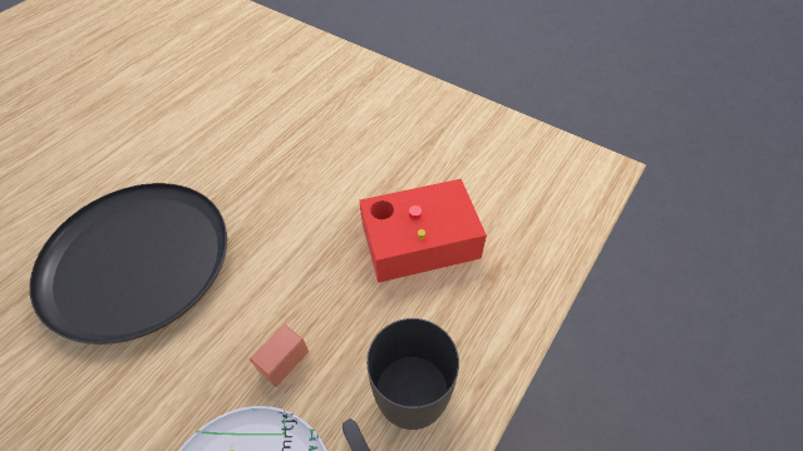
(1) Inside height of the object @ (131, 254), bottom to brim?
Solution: 1.6 centimetres.
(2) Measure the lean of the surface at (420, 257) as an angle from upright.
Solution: 1 degree.
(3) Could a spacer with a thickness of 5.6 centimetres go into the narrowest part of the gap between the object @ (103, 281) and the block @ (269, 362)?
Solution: Yes.
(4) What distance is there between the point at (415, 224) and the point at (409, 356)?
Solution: 14.6 centimetres.
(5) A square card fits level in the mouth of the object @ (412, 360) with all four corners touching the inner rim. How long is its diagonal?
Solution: 7.8 centimetres.
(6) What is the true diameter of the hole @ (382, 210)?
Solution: 2.8 centimetres.
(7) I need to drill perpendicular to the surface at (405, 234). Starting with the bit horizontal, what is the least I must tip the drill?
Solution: 90 degrees.
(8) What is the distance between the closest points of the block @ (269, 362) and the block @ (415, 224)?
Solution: 11.0 centimetres.
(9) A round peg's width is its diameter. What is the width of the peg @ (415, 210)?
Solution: 1.5 centimetres.
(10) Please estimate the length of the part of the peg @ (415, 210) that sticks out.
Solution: 0.9 centimetres.
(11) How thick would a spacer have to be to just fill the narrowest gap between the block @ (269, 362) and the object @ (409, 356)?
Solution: 7.8 centimetres.
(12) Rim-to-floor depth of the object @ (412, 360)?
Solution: 8.6 centimetres.
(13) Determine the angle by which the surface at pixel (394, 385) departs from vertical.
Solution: 90 degrees.
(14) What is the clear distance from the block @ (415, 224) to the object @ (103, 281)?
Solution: 16.3 centimetres.
